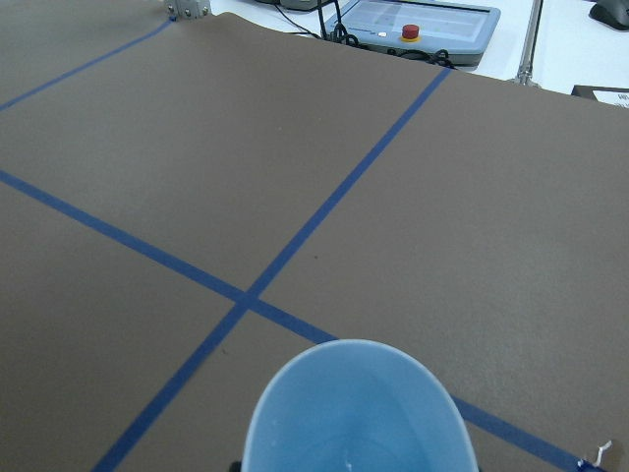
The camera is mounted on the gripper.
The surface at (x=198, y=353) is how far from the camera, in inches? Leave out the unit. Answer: 11.1
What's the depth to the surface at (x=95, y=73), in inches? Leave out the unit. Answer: 22.1
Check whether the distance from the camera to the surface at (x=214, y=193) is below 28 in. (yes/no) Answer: Yes.
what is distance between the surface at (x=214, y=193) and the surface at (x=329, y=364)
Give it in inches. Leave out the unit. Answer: 10.2
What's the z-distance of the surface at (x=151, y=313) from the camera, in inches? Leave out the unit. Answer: 12.0
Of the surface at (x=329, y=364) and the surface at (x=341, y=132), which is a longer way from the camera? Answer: surface at (x=341, y=132)
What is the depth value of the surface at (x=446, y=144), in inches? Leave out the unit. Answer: 17.1
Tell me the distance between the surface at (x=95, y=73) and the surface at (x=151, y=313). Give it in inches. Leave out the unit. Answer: 15.5
